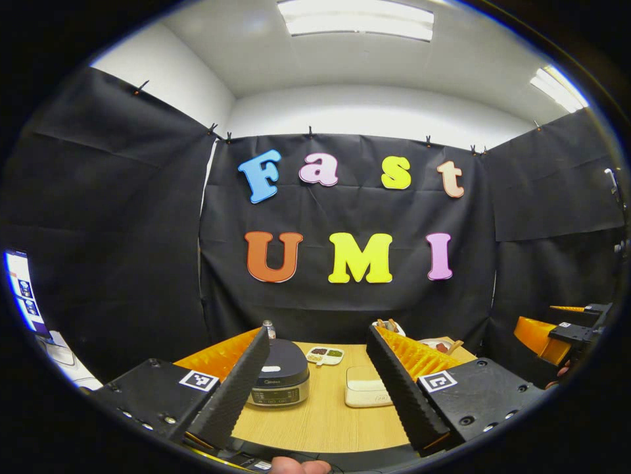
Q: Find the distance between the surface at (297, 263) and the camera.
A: The surface at (297, 263) appears at a camera distance of 106.1 centimeters.
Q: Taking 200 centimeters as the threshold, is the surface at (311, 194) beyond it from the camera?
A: no
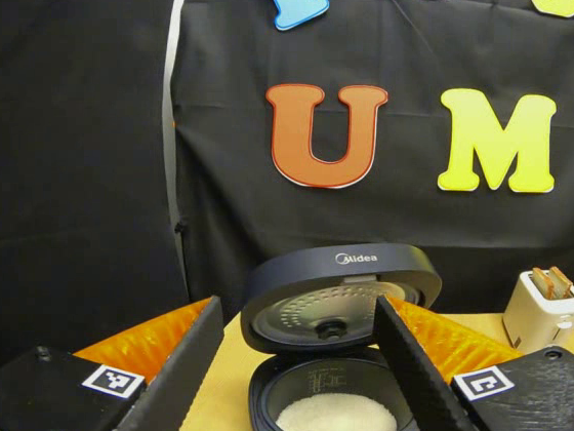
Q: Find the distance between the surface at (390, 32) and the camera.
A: The surface at (390, 32) appears at a camera distance of 67.5 centimeters.
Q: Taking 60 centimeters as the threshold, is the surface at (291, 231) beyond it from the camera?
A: yes
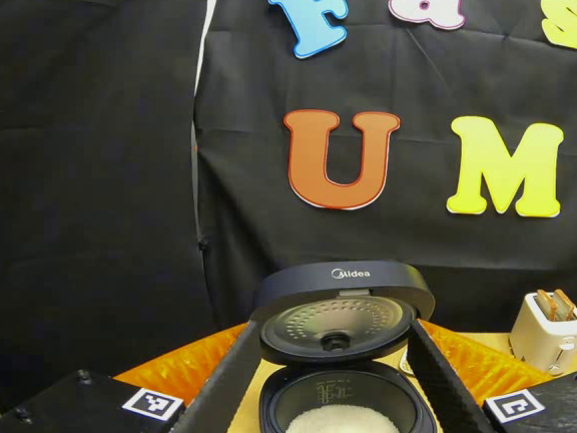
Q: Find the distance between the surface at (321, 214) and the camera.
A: The surface at (321, 214) appears at a camera distance of 85.7 centimeters.
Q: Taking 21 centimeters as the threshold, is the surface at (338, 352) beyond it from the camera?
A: yes
